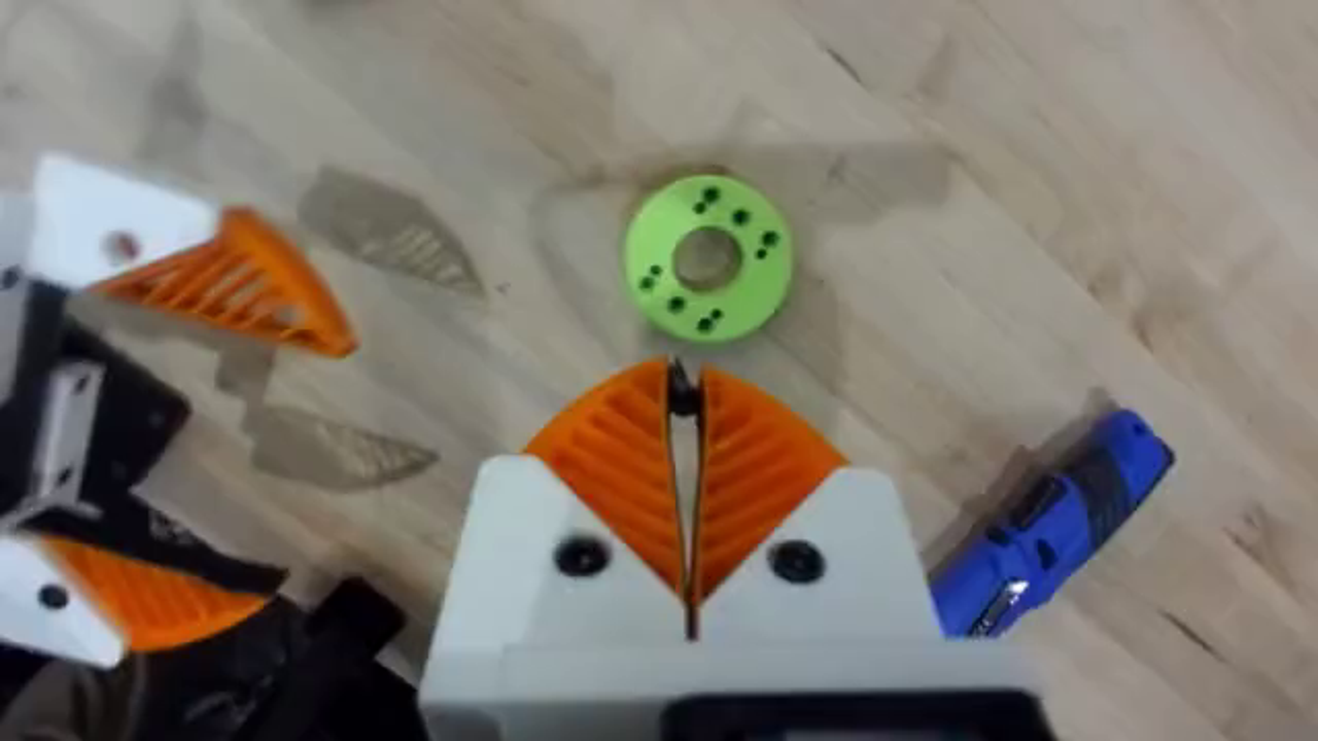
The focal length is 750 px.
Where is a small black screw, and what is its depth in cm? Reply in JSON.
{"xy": [793, 556], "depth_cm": 11.9}
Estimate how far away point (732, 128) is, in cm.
39.5
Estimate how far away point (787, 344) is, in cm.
42.5
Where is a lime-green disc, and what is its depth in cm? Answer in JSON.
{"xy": [703, 202], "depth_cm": 38.9}
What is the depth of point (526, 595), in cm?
11.1
